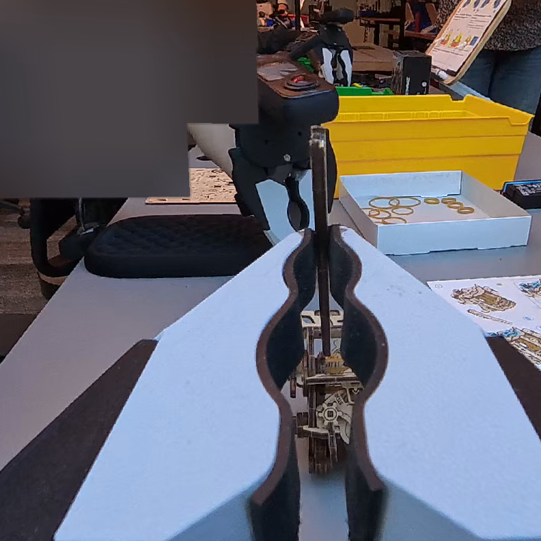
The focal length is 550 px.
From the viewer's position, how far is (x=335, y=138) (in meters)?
0.678

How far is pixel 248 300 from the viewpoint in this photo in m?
0.106

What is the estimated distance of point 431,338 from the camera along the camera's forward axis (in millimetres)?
92

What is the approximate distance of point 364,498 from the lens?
0.070 metres

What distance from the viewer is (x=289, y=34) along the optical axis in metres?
0.507

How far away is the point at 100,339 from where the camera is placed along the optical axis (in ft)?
1.418

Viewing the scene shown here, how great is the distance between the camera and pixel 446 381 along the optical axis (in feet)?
0.273

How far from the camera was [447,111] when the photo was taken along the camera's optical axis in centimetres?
87.7

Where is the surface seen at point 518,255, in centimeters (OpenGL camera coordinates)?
(26.0, 1.4, -54.1)

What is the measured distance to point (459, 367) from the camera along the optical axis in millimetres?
86
